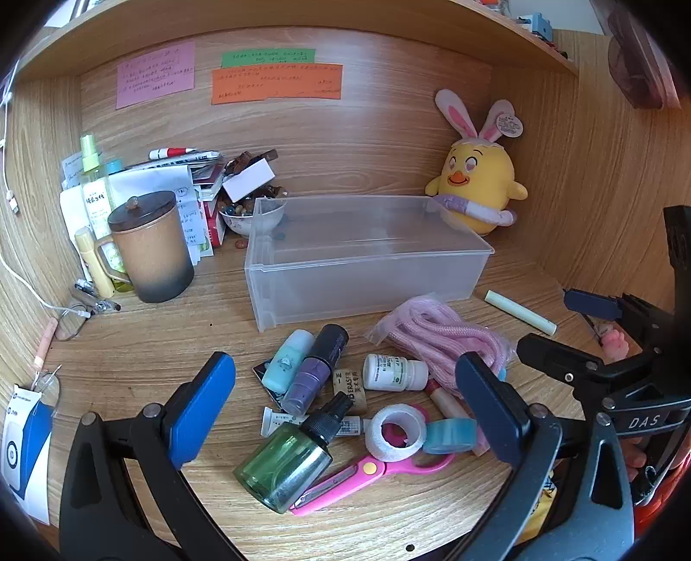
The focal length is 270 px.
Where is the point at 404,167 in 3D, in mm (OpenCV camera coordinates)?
(114, -216, 470)

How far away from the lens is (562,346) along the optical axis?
102 millimetres

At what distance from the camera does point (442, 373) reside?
19.3 cm

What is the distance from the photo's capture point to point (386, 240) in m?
0.406

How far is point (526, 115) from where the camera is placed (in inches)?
13.04

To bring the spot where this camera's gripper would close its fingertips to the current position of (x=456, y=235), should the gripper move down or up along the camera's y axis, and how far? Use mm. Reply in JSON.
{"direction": "up", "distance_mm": 93}

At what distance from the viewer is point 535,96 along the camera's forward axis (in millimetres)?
292

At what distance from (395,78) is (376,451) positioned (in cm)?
51.1

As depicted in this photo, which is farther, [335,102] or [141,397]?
[335,102]

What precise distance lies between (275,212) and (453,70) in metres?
0.433

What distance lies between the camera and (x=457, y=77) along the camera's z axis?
0.369 m

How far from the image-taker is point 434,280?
270mm

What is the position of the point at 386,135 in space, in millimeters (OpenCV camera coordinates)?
(74, -259, 423)

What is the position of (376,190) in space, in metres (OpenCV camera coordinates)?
(0.058, -0.170, 0.485)

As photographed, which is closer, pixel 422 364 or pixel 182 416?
pixel 182 416

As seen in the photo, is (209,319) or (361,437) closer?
(361,437)

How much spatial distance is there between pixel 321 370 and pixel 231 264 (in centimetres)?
21.9

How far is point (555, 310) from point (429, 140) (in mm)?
376

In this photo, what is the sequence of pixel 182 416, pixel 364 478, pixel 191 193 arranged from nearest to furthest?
1. pixel 182 416
2. pixel 364 478
3. pixel 191 193

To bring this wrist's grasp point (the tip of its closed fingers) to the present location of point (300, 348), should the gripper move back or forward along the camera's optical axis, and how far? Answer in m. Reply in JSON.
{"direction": "forward", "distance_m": 0.087}

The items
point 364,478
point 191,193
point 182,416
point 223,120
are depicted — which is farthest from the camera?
point 223,120

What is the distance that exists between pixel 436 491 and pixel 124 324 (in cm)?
35.4

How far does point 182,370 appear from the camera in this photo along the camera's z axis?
0.661 ft

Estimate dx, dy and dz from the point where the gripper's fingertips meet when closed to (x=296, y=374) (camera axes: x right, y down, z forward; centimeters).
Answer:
(-3.8, 3.9, 6.4)

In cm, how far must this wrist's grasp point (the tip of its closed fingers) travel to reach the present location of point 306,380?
7.1

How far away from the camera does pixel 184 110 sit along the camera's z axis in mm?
297

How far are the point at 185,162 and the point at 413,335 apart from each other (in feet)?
1.093
